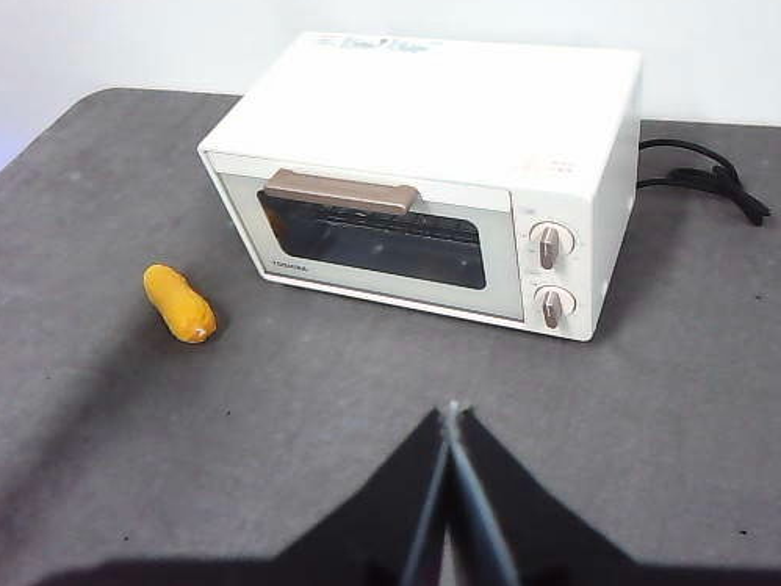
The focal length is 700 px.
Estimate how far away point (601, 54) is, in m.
0.644
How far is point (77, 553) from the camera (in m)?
0.597
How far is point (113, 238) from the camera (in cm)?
87.2
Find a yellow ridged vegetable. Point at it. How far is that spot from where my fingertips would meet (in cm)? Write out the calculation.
Where the fingertips would meet: pixel (454, 425), depth ≈ 13.4 cm
Yellow ridged vegetable: pixel (187, 314), depth ≈ 71.9 cm
Forward = object depth - fingertip depth = 71.9 - 13.4 = 58.5 cm
Right of the fingertips ≈ -27.3 cm
Down from the fingertips ≈ 0.0 cm
Total distance = √(forward² + right² + down²) = √(58.5² + (-27.3)² + 0.0²) = 64.6 cm
